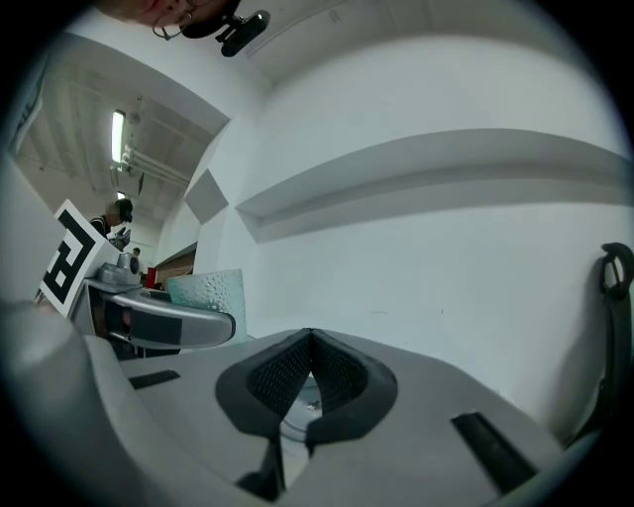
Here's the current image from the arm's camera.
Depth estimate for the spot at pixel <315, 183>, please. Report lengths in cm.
51.1 cm.
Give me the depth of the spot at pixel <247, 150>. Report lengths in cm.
71.6 cm.
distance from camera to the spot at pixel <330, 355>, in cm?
8.4 cm.
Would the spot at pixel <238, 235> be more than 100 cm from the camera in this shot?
No.
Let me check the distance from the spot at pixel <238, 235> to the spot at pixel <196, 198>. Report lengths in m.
0.383 m.
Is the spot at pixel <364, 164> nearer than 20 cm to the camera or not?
No.
